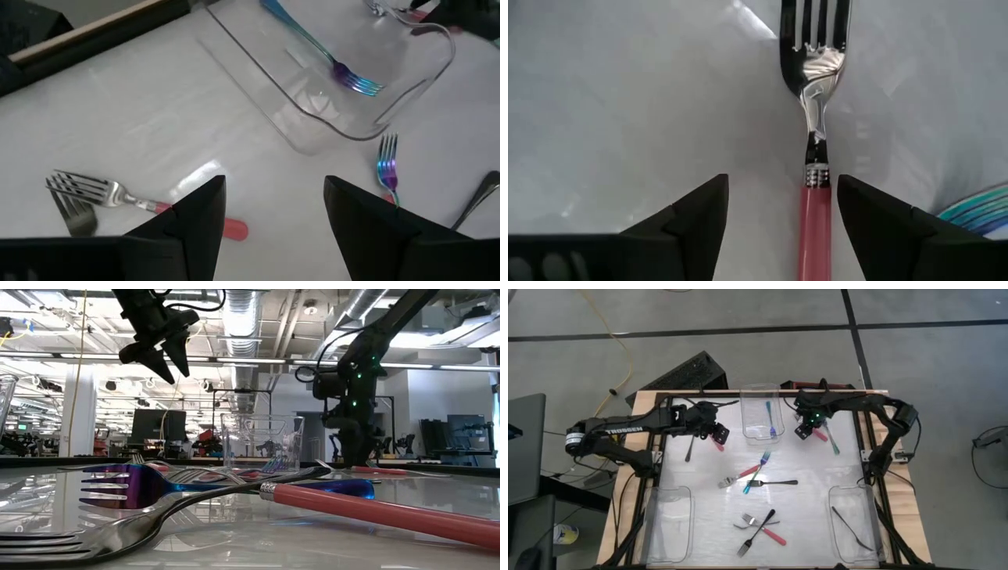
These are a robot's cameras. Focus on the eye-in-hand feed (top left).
**What left-right shift would put the TCP in line with the black fork located at x=70, y=219? Answer in a sentence.**
In the left-right direction, the black fork located at x=70, y=219 is displaced from the claw by 19.5 centimeters to the left.

**In the wrist image, what vertical offset does the black fork located at x=70, y=219 have from the end effector's pointing axis? Answer in a sentence.**
In the end effector frame, the vertical misalignment between the approach axis and the black fork located at x=70, y=219 is 10.4 centimeters down.

**What does the arm have to do, in the gripper's frame, to bring its fingertips to the blue-handled fork located at x=344, y=70? Answer in a sentence.**
Your fingertips get to the blue-handled fork located at x=344, y=70 if you move the hand 12.3 centimeters to the right, 3.0 centimeters up and 28.2 centimeters forward.

**how far till the fingertips are even with the black fork located at x=70, y=219
Answer in a sentence.**
In the gripper's forward direction, the gap from the tips to the black fork located at x=70, y=219 measures 11.6 centimeters.

